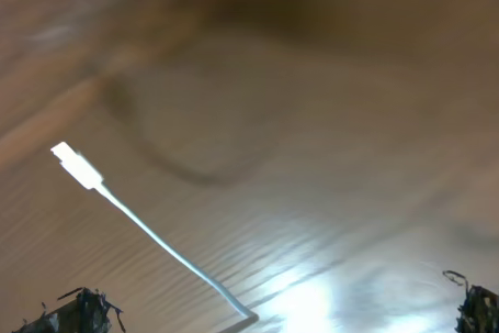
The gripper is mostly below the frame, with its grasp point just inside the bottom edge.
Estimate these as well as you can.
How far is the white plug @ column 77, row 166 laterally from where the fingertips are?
0.124 m to the left
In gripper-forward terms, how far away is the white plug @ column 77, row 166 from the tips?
approximately 0.135 m
